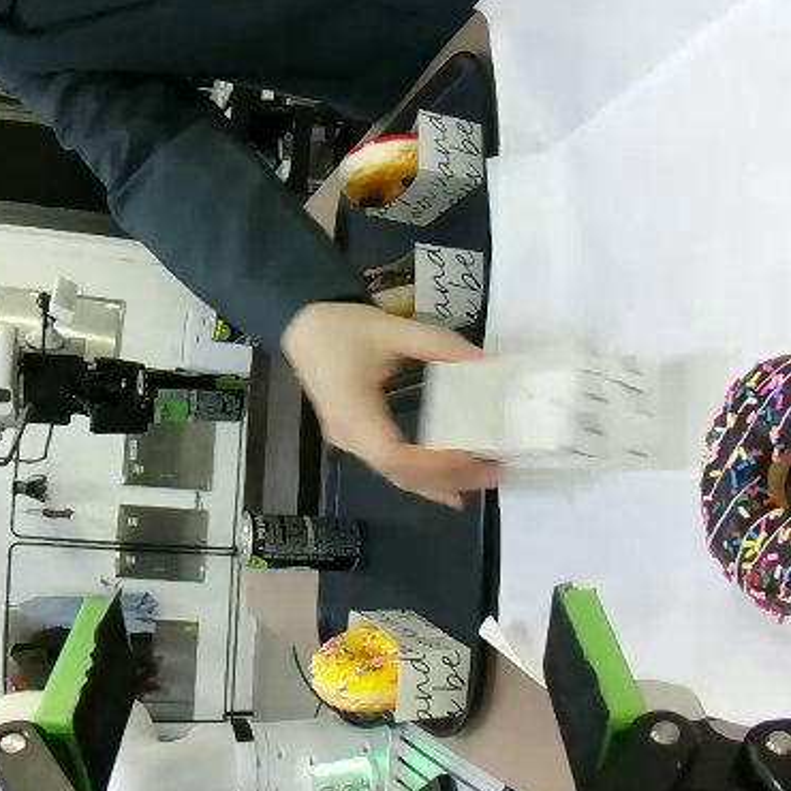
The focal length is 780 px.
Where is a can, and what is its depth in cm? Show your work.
Location: (274, 539)
Edges: (300, 567), (302, 515)
Size in pixels = √((302 - 300)² + (567 - 515)²) = 52 px
Real size ≈ 4.5 cm
Depth = focal length · real size / size in pixels = 780 · 4.5 / 52 = 67.5 cm
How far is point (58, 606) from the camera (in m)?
3.583
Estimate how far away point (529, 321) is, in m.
0.428
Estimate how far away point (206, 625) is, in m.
3.697
